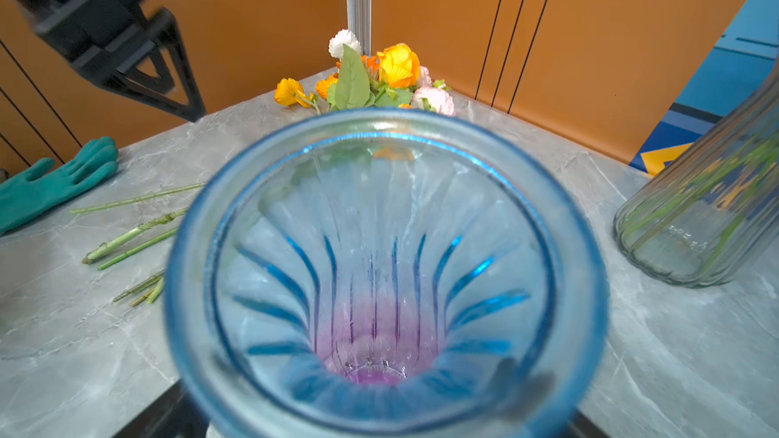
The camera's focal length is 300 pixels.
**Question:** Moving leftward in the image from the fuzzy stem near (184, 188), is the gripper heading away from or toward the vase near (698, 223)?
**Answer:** away from

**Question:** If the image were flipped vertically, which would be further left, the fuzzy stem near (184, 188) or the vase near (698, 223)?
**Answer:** the fuzzy stem

